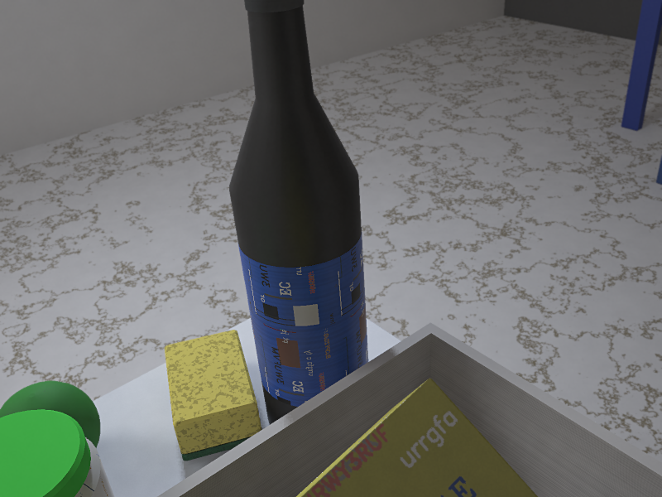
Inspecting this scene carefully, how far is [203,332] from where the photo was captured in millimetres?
1696

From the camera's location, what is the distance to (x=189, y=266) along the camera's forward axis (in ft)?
6.464

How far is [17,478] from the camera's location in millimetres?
310

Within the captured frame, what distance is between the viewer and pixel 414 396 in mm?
235

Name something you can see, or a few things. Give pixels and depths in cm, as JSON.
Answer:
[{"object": "bottle", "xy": [296, 221], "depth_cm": 35.6}]

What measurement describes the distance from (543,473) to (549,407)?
0.178ft

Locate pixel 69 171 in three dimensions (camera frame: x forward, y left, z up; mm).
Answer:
(2633, 1045, 310)

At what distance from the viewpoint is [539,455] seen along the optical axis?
39.3 cm

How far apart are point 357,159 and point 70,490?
2.281m

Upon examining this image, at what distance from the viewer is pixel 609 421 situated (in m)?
1.355

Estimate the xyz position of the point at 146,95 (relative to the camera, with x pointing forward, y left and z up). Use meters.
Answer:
(3.095, 0.870, 0.718)

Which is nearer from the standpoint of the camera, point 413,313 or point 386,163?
point 413,313

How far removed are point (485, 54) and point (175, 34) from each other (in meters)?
1.646

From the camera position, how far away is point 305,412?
379 millimetres

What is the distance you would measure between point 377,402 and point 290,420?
7.1 centimetres

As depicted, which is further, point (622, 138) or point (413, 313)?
point (622, 138)

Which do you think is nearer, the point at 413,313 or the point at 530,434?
the point at 530,434

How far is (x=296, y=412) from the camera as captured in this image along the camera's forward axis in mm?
380
